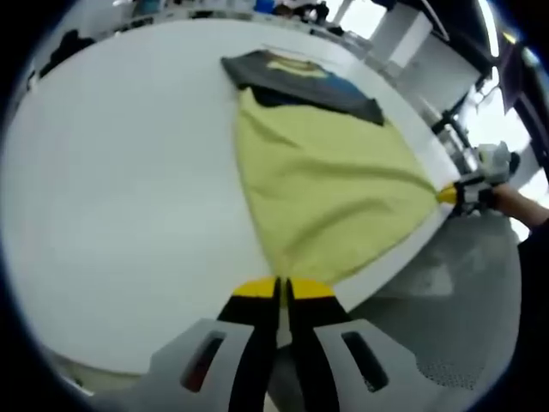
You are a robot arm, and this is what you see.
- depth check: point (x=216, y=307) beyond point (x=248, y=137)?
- no
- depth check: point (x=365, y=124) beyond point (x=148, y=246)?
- yes
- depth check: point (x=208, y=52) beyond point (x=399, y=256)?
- yes
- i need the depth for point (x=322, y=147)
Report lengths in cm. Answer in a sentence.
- The camera is separated from point (x=322, y=147) by 19.4 centimetres.
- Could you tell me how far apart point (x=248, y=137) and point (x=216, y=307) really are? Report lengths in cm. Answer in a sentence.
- A straight line from point (x=248, y=137) to point (x=216, y=307) would be 14.8 centimetres long.
